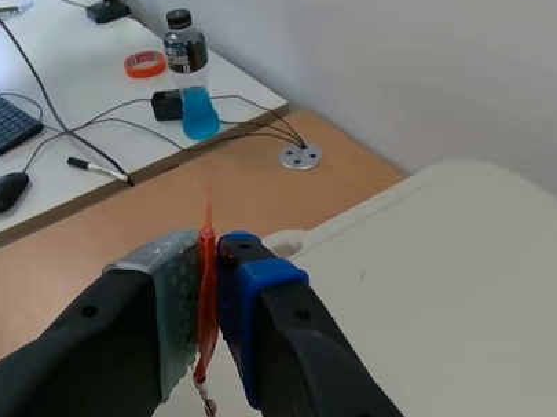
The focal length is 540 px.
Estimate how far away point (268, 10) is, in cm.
100.3
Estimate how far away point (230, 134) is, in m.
1.016
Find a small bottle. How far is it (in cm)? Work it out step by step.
Location: (183, 41)
Opposite edges: (178, 10), (203, 137)
Size in pixels = √((203 - 178)² + (137 - 10)²) = 129 px
Real size ≈ 22.8 cm
Depth = focal length · real size / size in pixels = 540 · 22.8 / 129 = 95.4 cm
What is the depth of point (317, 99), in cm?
101.1
